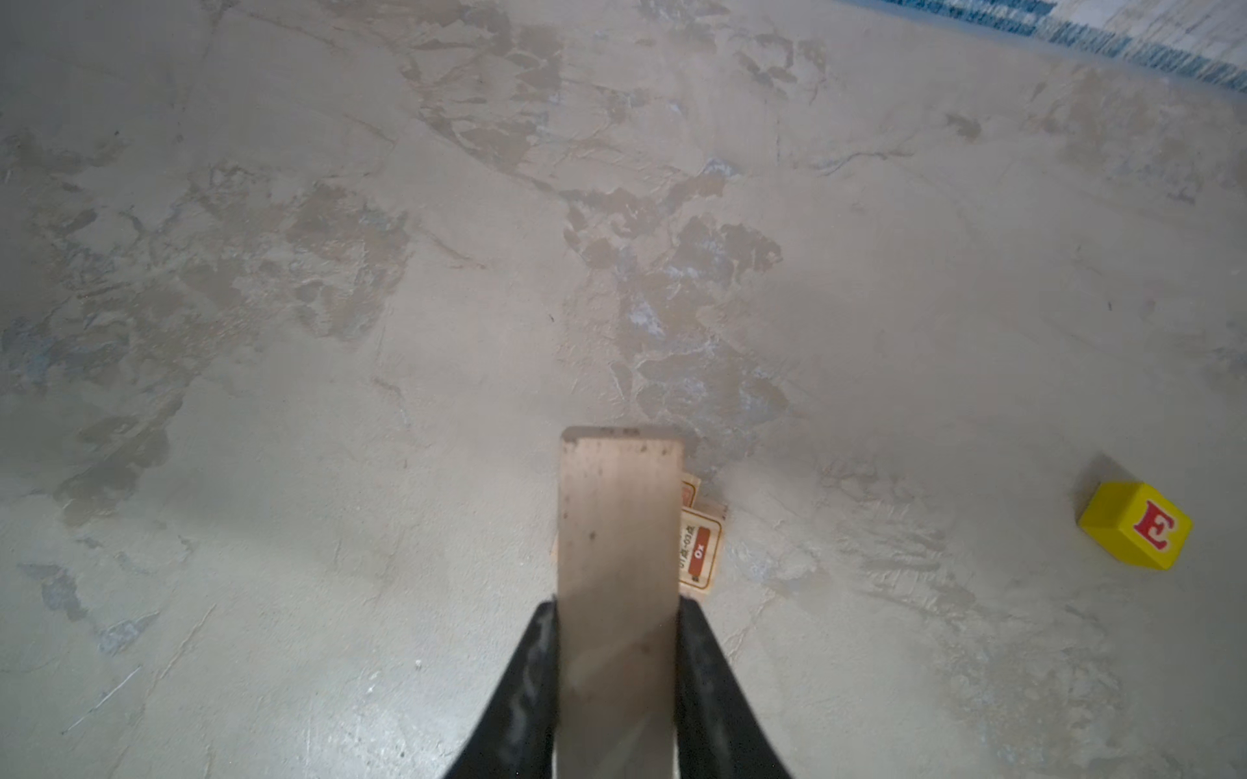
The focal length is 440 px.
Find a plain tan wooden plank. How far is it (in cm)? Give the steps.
Position in the image: (621, 469)
Edges: (557, 602), (677, 605)
Apparent size = sqrt((677 - 557)^2 + (605 - 602)^2) = 120 px
Physical size ≈ 2.3 cm
Depth = focal length * physical size / apparent size = 440 * 2.3 / 120 = 8.4 cm
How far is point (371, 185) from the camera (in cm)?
26.1
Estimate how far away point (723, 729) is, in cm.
6.3
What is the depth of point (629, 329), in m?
0.247
